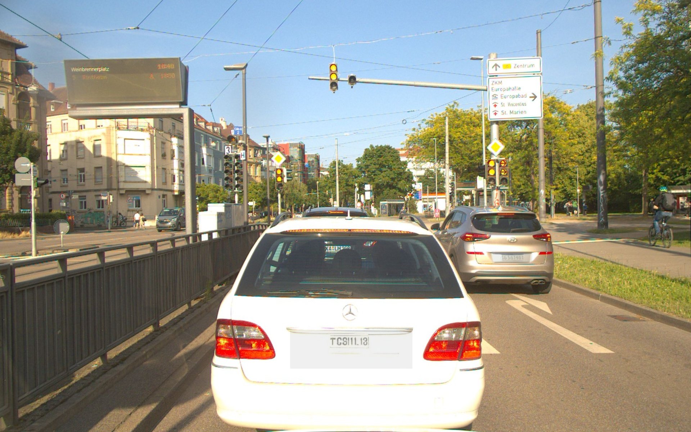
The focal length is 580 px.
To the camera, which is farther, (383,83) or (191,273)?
(383,83)

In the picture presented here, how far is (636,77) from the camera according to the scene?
83.2ft

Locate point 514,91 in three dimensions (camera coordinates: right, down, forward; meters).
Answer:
(5.34, -3.74, 18.97)

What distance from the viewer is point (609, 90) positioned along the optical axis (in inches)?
1051

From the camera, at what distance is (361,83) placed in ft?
62.9

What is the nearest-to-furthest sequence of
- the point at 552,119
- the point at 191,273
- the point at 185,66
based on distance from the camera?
1. the point at 191,273
2. the point at 185,66
3. the point at 552,119

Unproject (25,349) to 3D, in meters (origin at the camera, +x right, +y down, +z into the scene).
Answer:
(-2.04, 0.82, 3.65)

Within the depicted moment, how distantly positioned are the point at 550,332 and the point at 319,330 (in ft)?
17.2

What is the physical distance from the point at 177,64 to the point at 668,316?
784 centimetres

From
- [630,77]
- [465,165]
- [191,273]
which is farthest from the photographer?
[465,165]

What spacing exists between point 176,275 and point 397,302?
4.49 meters

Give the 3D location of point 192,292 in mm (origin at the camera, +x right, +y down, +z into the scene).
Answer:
(-2130, 1016, 7793)

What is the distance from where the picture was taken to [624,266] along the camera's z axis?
12.8 metres

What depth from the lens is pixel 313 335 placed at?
3.27 m

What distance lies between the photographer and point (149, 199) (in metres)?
75.4

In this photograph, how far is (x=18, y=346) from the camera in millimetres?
3575

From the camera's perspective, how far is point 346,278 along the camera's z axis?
3.48 meters

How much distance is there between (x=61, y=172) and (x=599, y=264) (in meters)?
77.8

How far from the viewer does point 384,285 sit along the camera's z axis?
130 inches

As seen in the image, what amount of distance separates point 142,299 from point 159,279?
496 millimetres

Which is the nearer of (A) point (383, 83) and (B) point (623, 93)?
(A) point (383, 83)

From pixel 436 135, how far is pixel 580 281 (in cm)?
5693

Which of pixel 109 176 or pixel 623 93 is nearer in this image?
pixel 623 93
